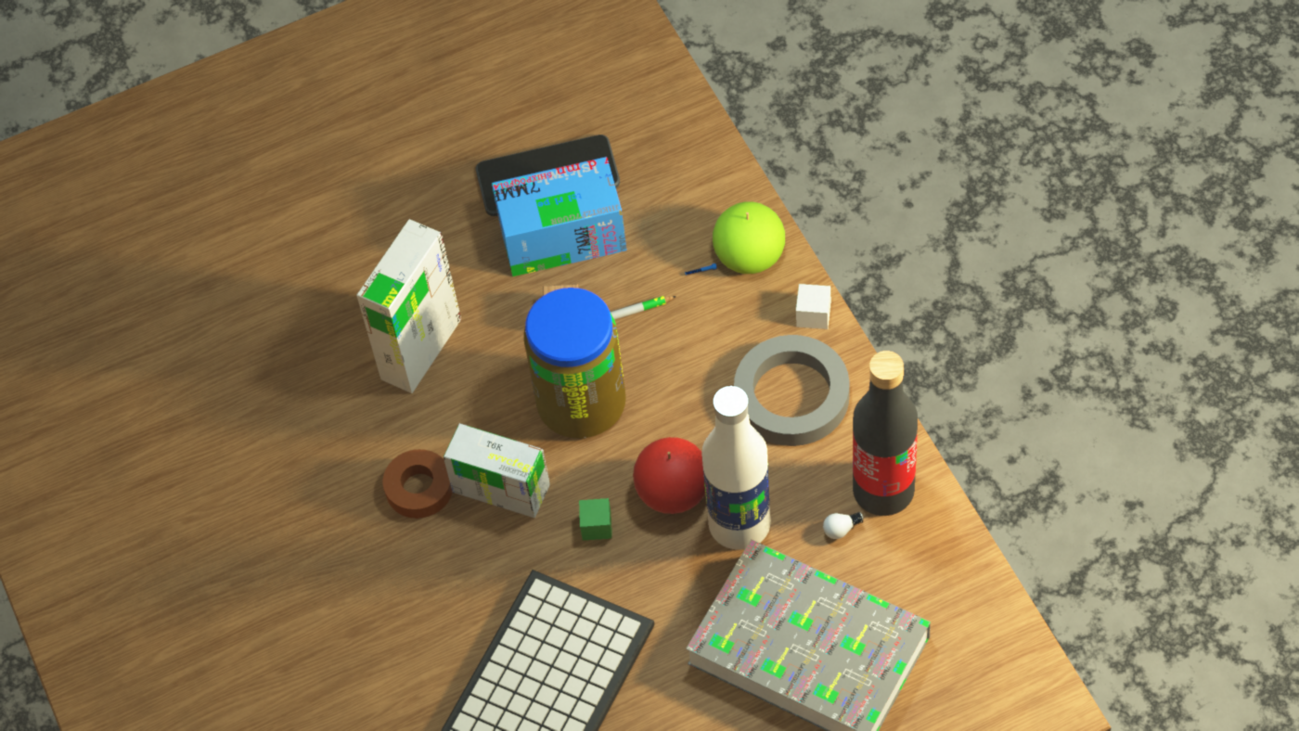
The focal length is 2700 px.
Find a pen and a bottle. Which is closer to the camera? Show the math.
Pen: at (641, 306), depth ≈ 273.0 cm
Bottle: at (884, 440), depth ≈ 247.7 cm
Compare the depths: 247.7 < 273.0
Closer: bottle
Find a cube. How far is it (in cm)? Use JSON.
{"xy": [813, 306], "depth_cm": 269.0}
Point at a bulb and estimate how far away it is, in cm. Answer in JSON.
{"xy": [841, 524], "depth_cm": 257.2}
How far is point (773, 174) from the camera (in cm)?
377.0
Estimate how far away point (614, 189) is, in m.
2.73
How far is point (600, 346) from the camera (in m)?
2.54
